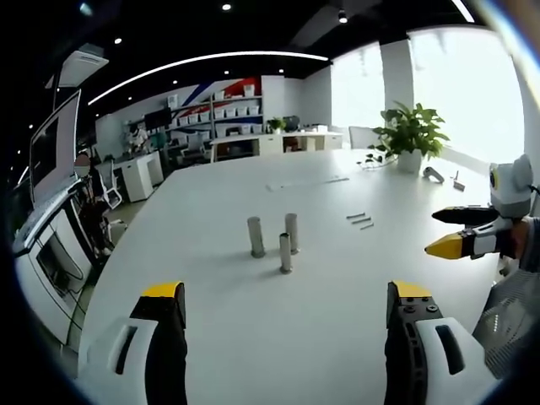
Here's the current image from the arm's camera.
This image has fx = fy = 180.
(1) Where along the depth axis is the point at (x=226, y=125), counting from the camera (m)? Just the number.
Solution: 4.33
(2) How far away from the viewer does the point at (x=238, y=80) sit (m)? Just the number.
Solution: 4.14
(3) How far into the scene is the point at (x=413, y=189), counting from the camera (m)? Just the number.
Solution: 0.52
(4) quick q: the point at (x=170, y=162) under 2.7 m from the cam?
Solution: No.
